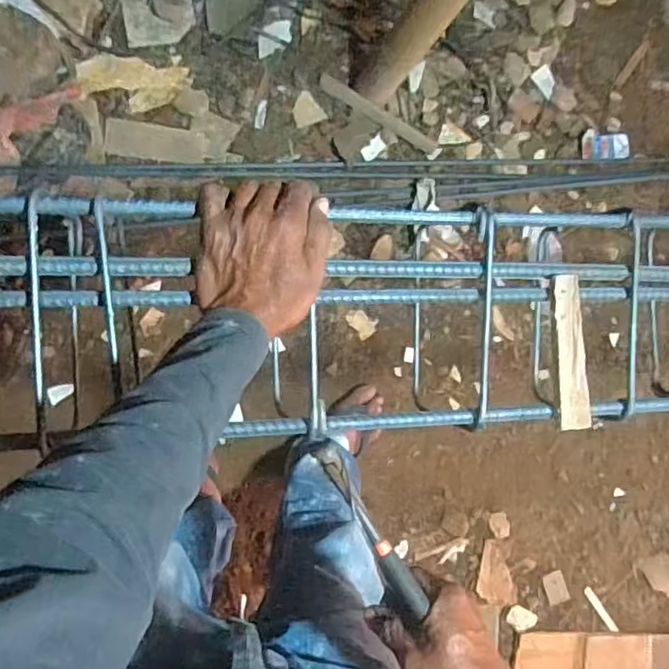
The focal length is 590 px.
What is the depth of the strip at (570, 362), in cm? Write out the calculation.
Edges: (563, 275), (576, 430)
True size: about 14.7 cm
Size in the image = sqrt((576 - 563)^2 + (430 - 275)^2) = 156 px
Distance = focal length * true size / size in the image = 590 * 14.7 / 156 = 55.6 cm
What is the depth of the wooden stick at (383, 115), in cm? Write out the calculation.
Edges: (319, 78), (438, 153)
True size: about 31.3 cm
Size in the image = sqrt((438 - 319)^2 + (153 - 78)^2) = 141 px
Distance = focal length * true size / size in the image = 590 * 31.3 / 141 = 131.0 cm
